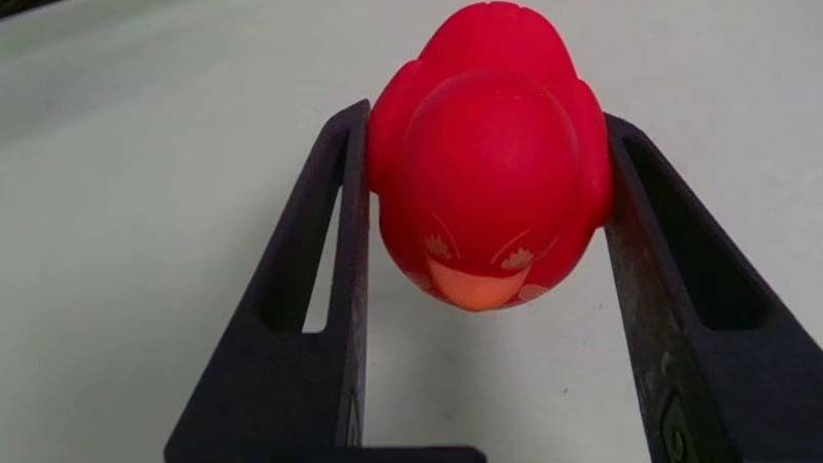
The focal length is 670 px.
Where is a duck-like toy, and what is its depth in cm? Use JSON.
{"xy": [490, 157], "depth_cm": 9.9}
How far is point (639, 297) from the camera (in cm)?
10.4
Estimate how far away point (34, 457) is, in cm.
16.3
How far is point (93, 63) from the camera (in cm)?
22.7
